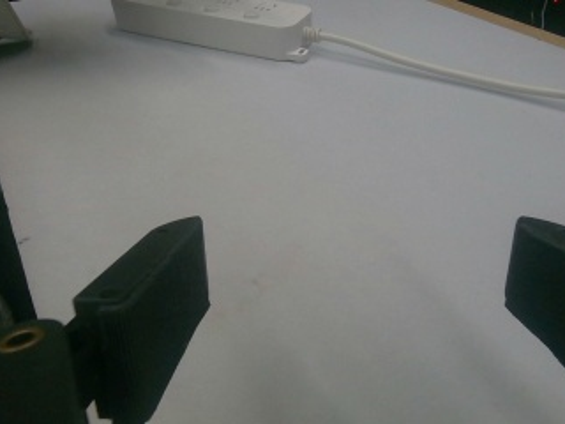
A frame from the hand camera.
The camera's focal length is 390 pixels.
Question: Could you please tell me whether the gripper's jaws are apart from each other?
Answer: Yes, the two jaws are apart, with a clear gap between them.

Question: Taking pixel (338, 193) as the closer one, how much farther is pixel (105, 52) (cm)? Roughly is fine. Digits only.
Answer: 14

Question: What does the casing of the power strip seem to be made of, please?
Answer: White plastic, it seems

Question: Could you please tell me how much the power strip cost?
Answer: I'm sorry, but the photo can't show how much the power strip cost.

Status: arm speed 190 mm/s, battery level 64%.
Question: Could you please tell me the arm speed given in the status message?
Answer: The arm speed given is 190 mm/s.

